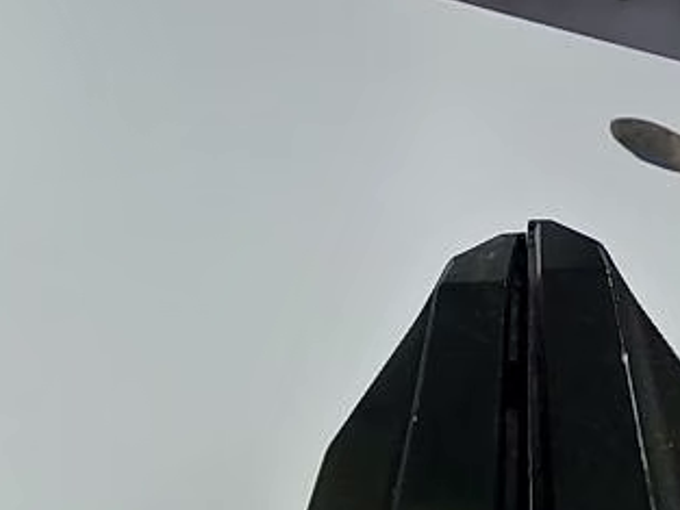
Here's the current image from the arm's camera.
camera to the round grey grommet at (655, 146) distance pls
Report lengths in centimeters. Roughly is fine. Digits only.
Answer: 34
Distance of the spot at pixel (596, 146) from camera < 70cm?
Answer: yes
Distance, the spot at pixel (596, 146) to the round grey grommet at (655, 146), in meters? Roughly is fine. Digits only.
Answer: 0.04
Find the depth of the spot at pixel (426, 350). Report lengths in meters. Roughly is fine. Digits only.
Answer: 0.07
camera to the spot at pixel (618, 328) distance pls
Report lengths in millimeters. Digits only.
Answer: 65
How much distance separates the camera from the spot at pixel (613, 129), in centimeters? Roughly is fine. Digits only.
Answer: 35
